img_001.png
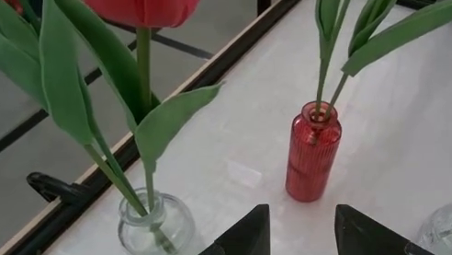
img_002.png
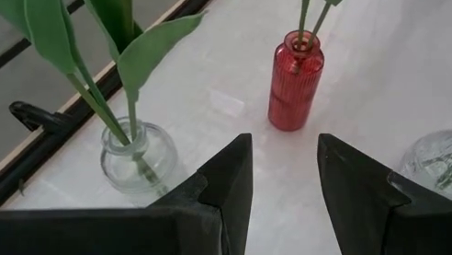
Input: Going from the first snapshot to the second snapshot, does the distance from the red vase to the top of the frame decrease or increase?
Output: decrease
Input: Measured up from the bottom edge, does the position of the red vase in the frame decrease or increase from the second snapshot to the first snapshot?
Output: decrease
